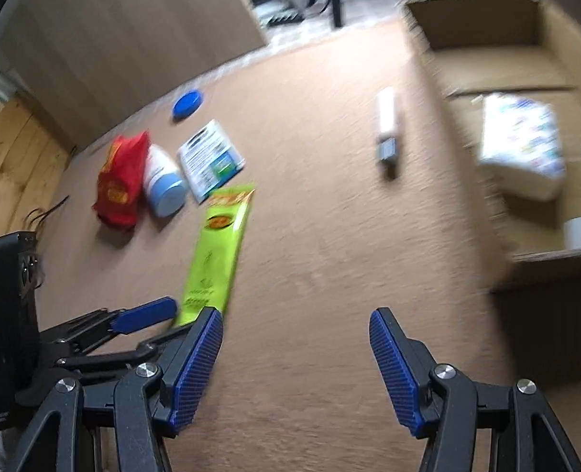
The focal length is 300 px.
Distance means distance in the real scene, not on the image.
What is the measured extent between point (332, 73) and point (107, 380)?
1.099 feet

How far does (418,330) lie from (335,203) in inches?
4.31

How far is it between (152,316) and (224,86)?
319 millimetres

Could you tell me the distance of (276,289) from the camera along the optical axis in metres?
0.211

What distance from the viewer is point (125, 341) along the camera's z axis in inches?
10.16

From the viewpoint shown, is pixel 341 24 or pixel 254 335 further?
pixel 341 24

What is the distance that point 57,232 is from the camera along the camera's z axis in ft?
1.534

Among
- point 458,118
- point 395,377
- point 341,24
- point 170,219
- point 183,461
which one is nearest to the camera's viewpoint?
point 395,377

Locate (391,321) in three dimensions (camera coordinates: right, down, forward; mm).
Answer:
(36, 31, 99)

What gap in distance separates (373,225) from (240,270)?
0.353 feet

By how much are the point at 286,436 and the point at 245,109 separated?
0.327 metres

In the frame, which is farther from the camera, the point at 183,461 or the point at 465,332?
the point at 183,461

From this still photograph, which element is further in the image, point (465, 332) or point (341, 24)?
point (341, 24)

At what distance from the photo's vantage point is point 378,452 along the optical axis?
13.6cm

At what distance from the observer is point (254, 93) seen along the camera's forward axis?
0.333 meters

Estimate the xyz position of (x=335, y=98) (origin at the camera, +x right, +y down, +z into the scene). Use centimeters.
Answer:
(4.4, -13.6, 26.9)

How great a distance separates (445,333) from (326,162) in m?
0.160

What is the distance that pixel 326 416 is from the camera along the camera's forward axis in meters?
0.159

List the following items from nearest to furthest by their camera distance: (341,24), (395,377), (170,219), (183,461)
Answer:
(395,377) < (183,461) < (170,219) < (341,24)

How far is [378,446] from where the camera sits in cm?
13.7

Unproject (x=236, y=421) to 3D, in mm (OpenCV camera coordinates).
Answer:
(-39, 133, 180)

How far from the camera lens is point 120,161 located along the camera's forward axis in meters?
0.285

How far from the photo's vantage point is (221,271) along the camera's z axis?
0.745 feet
